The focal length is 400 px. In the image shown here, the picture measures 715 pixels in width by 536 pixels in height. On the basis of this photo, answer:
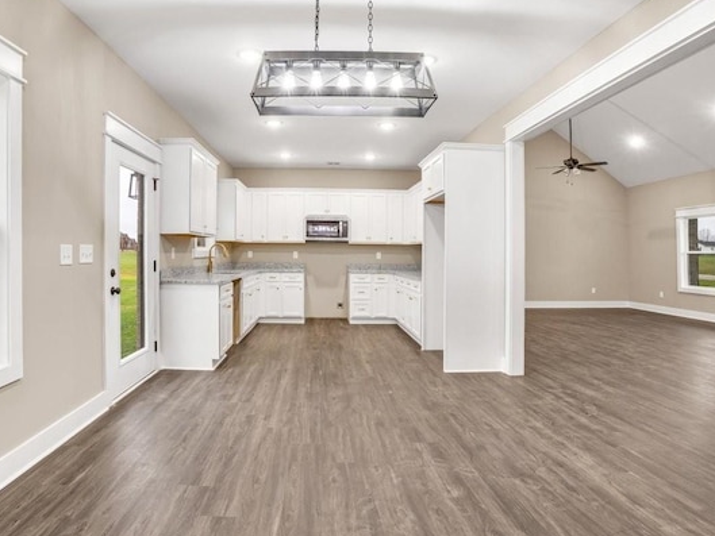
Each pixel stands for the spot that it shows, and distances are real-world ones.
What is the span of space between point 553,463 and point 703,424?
4.81 feet

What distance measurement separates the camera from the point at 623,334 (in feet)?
21.3

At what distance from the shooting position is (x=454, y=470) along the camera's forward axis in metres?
2.25

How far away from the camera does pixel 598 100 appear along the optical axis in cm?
322

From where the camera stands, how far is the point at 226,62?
342cm

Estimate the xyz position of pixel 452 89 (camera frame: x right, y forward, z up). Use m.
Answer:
(0.93, 4.09, 1.78)

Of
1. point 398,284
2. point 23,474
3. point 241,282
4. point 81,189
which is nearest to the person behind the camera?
point 23,474

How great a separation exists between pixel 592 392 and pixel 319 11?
3790 millimetres

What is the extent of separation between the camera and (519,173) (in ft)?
13.6

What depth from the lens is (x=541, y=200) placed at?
30.2ft

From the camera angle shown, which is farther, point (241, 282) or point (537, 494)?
point (241, 282)

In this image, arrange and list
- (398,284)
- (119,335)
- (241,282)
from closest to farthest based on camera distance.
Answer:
(119,335), (241,282), (398,284)

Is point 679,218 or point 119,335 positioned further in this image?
point 679,218

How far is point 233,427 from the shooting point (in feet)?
8.82

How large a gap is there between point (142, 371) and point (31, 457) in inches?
57.4

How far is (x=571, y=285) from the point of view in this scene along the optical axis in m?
9.33

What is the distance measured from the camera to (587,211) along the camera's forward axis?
9399 mm

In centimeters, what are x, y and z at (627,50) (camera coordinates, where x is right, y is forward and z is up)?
(174, 274, 141)

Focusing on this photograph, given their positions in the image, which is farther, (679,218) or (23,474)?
(679,218)

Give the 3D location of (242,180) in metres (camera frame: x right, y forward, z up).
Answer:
(-2.18, 7.40, 1.65)

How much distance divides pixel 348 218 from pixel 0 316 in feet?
18.1

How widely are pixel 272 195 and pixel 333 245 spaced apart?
1443 mm

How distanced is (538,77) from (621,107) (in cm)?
439
